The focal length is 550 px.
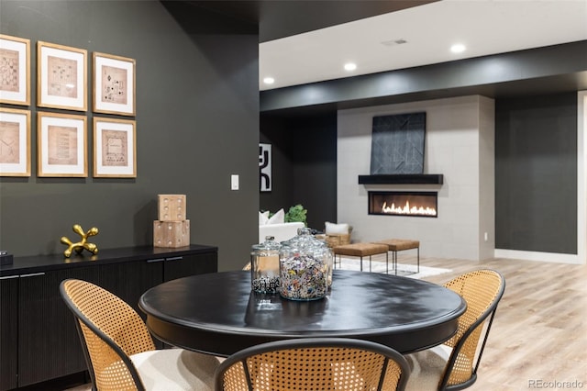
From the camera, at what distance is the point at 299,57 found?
276 inches

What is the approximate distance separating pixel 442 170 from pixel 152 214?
5712mm

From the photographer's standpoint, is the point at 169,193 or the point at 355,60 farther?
the point at 355,60

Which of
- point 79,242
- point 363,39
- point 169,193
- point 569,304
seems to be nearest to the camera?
point 79,242

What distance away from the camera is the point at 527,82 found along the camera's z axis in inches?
272

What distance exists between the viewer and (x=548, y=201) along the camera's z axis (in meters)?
8.00

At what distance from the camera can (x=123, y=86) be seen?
11.6 ft

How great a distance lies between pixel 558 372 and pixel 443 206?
5324 millimetres

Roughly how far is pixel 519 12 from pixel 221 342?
486cm

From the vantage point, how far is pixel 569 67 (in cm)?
640

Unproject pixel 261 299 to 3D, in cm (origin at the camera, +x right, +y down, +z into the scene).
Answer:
(-11, 35, 187)

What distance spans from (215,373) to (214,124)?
3.01 metres

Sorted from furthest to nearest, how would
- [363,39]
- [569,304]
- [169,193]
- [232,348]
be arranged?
[363,39]
[569,304]
[169,193]
[232,348]

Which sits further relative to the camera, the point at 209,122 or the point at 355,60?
the point at 355,60

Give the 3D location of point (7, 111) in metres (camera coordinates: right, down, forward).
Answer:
(-1.54, -0.45, 2.96)

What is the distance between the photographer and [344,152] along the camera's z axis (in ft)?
31.5

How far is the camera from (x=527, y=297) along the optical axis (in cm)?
537

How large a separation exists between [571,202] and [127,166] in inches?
259

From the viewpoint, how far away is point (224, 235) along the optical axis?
419 centimetres

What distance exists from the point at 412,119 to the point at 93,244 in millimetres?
6370

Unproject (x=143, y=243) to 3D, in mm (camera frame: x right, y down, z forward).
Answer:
(-993, 319, 3650)

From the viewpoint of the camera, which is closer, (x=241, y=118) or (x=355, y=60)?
(x=241, y=118)

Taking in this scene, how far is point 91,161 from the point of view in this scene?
336cm
